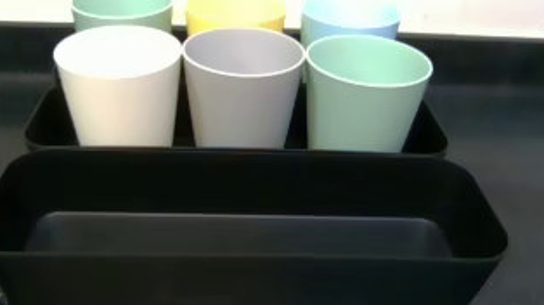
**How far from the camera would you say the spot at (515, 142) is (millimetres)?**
441 millimetres.

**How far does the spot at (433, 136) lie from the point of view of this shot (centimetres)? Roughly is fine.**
38 centimetres.

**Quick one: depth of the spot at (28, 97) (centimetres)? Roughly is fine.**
45 centimetres.

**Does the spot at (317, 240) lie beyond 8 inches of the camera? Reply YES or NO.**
YES.

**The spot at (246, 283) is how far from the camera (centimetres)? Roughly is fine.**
27 centimetres.

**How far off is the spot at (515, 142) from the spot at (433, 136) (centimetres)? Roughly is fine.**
10 centimetres.

